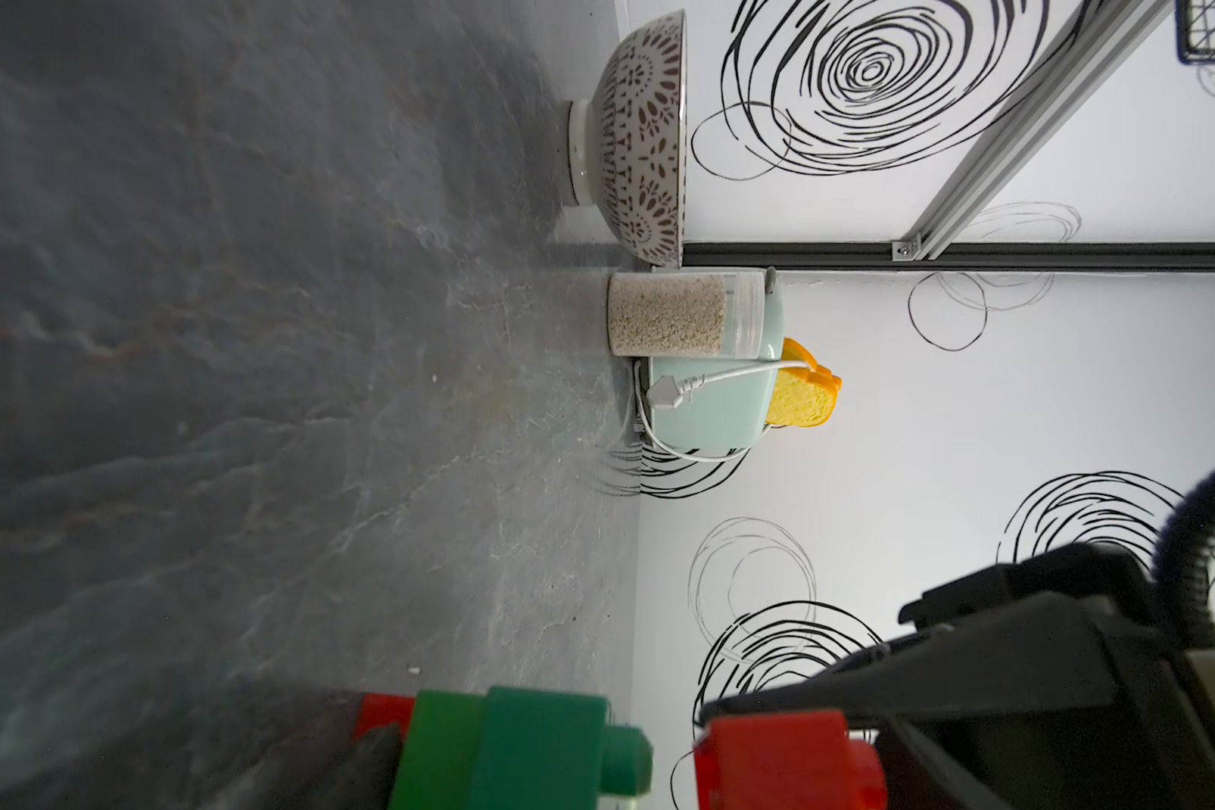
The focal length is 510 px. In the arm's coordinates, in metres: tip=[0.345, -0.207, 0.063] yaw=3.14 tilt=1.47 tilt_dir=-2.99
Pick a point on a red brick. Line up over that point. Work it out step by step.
Red brick: at (777, 803)
Spot straight below the gripper: (333, 719)
Offset right in the image ≈ -0.022 m (measured in the arm's xy plane; from this camera angle, the point appears right of the landing spot)
Offset up in the image ≈ 0.016 m (measured in the arm's xy plane; from this camera angle, the point appears below the landing spot)
Image right, in the arm's axes = (cos(yaw), sin(yaw)) = (cos(3.14), sin(3.14)) = (-1.000, 0.002)
Image up, in the arm's axes = (-sin(yaw), cos(yaw)) = (-0.002, -1.000)
Move = offset right · image right + offset up · image up = -0.022 · (-1.000, 0.002) + 0.016 · (-0.002, -1.000) = (0.022, -0.016) m
Target = tip + move = (0.345, -0.207) + (0.022, -0.016) = (0.367, -0.223) m
Distance to move = √(0.022² + (-0.016)²) = 0.027 m
Already lined up (within 0.02 m)? 0.027 ≥ 0.02, so no
